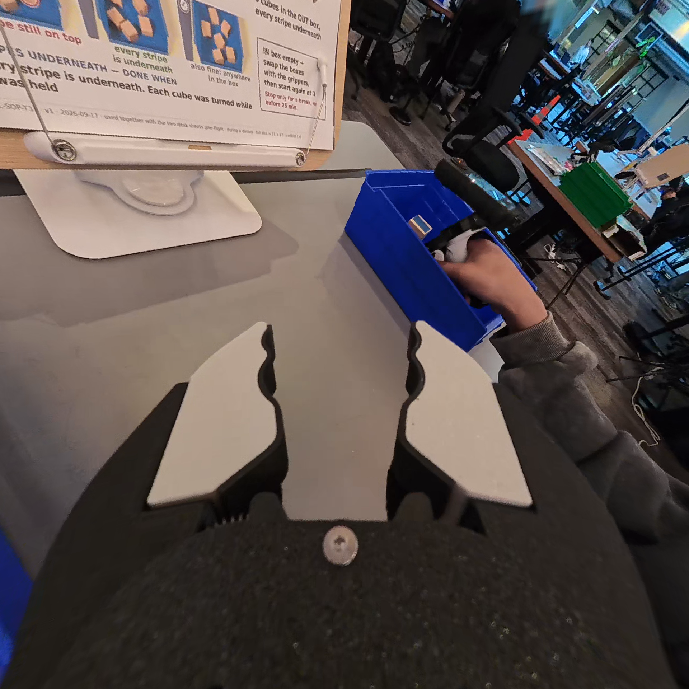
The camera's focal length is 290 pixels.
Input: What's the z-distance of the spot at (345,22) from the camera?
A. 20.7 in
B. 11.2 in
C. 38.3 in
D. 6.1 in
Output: B
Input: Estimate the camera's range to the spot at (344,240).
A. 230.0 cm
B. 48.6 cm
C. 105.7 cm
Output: B
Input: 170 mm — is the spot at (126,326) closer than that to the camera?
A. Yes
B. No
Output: B
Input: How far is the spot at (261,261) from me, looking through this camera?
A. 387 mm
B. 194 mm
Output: A
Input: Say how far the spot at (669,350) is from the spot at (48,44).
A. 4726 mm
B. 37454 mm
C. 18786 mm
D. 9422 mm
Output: A
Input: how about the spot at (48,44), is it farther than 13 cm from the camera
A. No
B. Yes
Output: B
